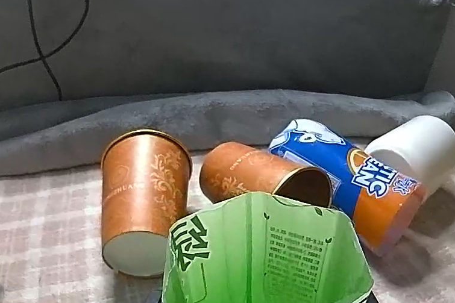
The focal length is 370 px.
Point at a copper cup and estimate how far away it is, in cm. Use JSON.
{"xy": [146, 169], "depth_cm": 23.2}
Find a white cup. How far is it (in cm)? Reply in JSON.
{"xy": [420, 147], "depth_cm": 29.5}
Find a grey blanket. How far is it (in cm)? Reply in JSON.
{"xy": [49, 137], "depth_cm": 29.8}
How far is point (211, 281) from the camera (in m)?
0.13
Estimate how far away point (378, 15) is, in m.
0.39
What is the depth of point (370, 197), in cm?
25.3
